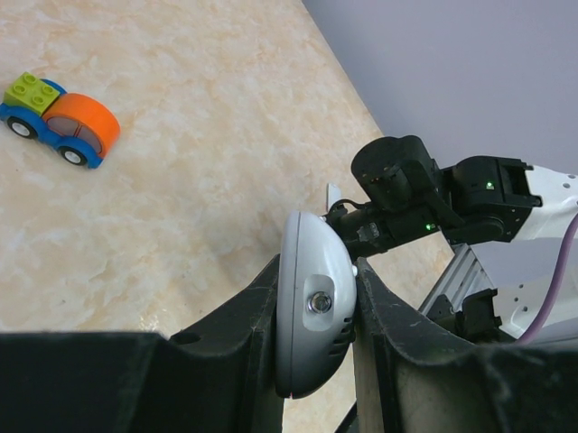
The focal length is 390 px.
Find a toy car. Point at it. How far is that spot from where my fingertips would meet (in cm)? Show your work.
Where the fingertips would meet: pixel (318, 267), depth ≈ 14.9 cm
Toy car: pixel (60, 117), depth ≈ 36.2 cm
Forward = object depth − fingertip depth = 36.2 − 14.9 = 21.3 cm
Right of the fingertips ≈ -24.2 cm
Down from the fingertips ≈ -11.2 cm
Straight-line distance = √(forward² + right² + down²) = √(21.3² + (-24.2)² + (-11.2)²) = 34.1 cm
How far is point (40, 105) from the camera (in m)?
0.361
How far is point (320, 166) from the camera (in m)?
0.669
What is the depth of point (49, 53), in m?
0.426
